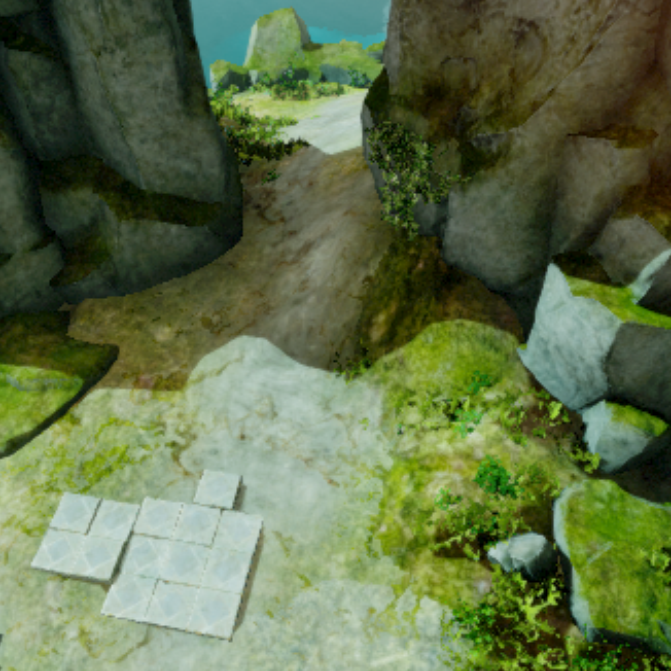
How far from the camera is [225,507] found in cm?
1219

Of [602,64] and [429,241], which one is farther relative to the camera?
[429,241]

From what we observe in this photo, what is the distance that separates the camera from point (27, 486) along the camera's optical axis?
41.5ft

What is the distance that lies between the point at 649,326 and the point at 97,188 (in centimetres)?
1236

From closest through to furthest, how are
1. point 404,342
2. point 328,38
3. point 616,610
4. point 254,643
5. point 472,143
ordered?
point 616,610, point 254,643, point 472,143, point 404,342, point 328,38

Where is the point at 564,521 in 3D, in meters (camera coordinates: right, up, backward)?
(3.75, -3.11, -10.88)

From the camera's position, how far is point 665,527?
1082 cm

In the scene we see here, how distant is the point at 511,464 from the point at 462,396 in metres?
1.78

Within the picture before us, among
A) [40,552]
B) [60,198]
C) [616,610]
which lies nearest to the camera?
[616,610]

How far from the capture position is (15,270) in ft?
51.8

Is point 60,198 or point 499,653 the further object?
point 60,198

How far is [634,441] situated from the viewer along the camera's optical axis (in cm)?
1152

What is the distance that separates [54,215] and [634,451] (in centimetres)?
1380

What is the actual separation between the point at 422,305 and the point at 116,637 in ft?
28.1

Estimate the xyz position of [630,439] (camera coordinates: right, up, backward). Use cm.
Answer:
(499, -184, -1154)

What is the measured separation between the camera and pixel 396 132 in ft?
43.3

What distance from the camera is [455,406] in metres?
13.1

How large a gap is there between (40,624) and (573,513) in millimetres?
9366

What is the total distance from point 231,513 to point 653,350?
7.80 m

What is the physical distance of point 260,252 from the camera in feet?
56.8

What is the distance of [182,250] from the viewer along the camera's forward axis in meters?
16.7

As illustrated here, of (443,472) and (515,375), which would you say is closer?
(443,472)

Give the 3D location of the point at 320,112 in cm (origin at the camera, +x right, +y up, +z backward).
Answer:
(-73, 857, -2742)
